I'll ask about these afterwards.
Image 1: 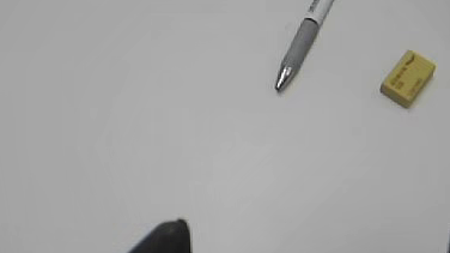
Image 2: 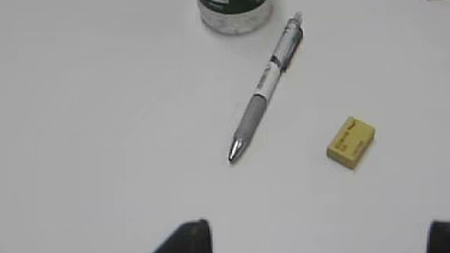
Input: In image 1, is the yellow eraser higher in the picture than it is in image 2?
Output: yes
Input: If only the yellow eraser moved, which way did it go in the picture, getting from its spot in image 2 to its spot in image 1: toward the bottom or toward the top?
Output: toward the top
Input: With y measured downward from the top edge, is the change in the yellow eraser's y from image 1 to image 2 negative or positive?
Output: positive
